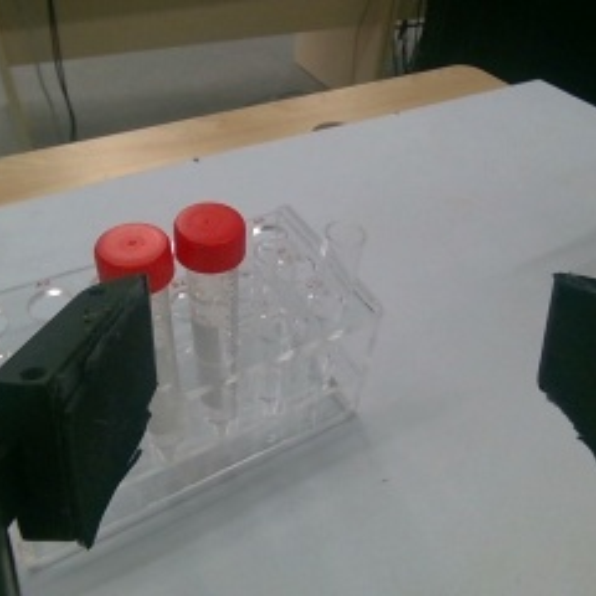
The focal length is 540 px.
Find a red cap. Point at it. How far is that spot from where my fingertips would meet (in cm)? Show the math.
Where the fingertips would meet: at (340, 307), depth ≈ 11.2 cm
Red cap: at (209, 224), depth ≈ 15.6 cm
Forward = object depth − fingertip depth = 15.6 − 11.2 = 4.4 cm
Right of the fingertips ≈ -3.4 cm
Down from the fingertips ≈ -2.3 cm
Straight-line distance = √(forward² + right² + down²) = √(4.4² + (-3.4)² + (-2.3)²) = 6.0 cm
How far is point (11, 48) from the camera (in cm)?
131.8
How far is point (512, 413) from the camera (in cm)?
26.9
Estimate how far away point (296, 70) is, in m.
2.26
